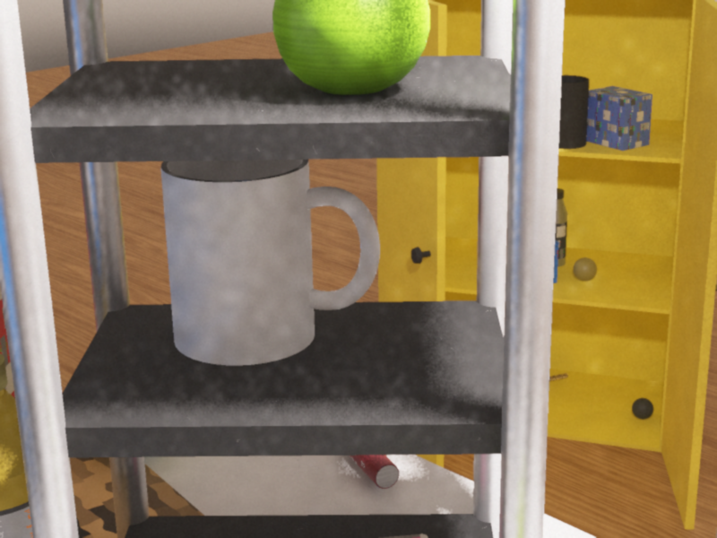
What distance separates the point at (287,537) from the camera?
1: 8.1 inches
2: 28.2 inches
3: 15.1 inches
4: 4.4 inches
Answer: 2
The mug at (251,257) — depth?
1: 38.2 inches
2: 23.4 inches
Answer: 2
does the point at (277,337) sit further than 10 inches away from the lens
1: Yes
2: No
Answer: 1
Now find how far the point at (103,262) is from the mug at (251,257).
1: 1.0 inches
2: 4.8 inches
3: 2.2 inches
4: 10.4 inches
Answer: 2
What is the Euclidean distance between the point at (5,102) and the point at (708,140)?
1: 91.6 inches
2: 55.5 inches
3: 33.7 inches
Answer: 2
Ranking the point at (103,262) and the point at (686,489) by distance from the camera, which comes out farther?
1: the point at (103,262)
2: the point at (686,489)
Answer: 2
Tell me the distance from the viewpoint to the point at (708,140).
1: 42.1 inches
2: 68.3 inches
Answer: 2
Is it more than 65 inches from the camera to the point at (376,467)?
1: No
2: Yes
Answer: 1
